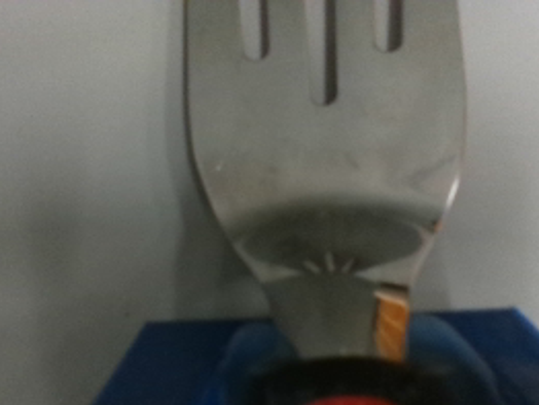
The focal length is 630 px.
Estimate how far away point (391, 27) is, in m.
0.099
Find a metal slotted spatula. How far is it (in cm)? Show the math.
Location: (326, 103)
Edges: (202, 178), (457, 178)
Size in the image = 457 - 202 = 255 px
Real size: about 3.8 cm
Depth = focal length * real size / size in the image = 630 * 3.8 / 255 = 9.4 cm
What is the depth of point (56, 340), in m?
0.098
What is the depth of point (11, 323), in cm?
9.9
